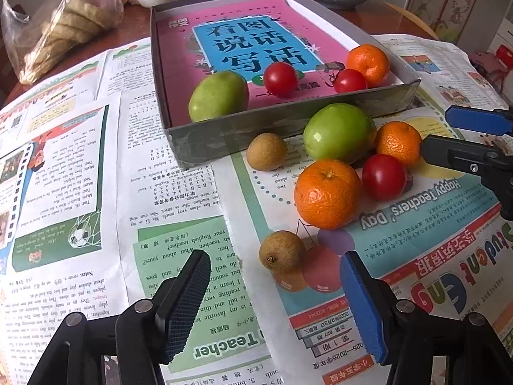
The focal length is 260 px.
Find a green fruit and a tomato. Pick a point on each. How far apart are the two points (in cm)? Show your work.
Green fruit: pixel (218, 95), depth ≈ 15.1 cm
Tomato: pixel (384, 176), depth ≈ 15.6 cm
Difference in the image plane ≈ 11.7 cm
Depth difference = 15.6 − 15.1 = 0.5 cm
Straight-line distance = √(difference in the image plane² + depth difference²) = √(11.7² + 0.5²) = 11.7 cm
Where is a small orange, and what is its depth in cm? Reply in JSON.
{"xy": [398, 143], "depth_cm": 16.8}
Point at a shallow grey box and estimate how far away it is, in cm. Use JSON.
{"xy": [282, 120], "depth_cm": 17.1}
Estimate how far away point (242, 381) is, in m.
0.106
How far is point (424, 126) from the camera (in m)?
0.223
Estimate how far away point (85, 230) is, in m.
0.141
